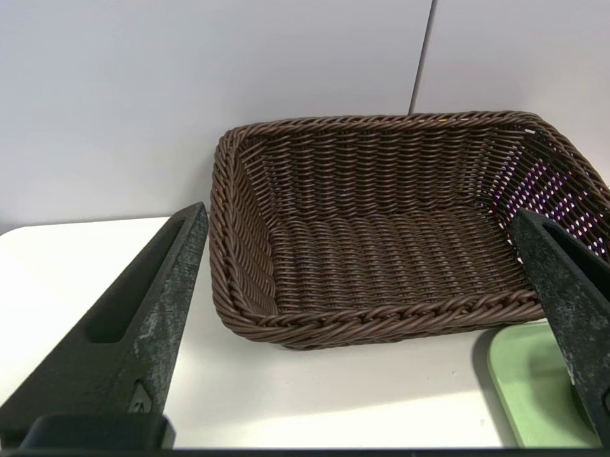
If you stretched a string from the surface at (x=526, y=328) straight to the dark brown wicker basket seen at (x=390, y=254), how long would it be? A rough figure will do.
128 mm.

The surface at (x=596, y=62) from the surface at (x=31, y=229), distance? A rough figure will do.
547 mm.

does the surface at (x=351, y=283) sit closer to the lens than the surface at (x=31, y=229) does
Yes.

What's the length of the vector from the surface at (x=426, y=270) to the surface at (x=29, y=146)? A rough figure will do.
356 mm.

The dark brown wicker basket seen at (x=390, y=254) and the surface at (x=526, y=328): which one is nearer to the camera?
The surface at (x=526, y=328).

